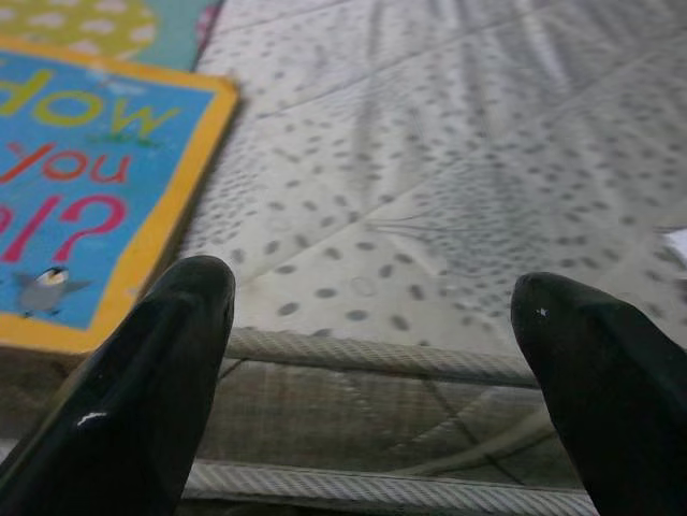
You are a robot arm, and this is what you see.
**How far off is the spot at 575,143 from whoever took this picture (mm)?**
277

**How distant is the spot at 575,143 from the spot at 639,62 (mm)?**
150

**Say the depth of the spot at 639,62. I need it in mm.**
354

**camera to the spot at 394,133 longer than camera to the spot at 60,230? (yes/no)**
Yes

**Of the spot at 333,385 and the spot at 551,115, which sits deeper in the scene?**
spot at 551,115

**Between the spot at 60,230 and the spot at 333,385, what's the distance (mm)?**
126

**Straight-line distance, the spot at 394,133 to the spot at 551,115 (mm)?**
116

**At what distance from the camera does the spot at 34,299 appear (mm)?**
154

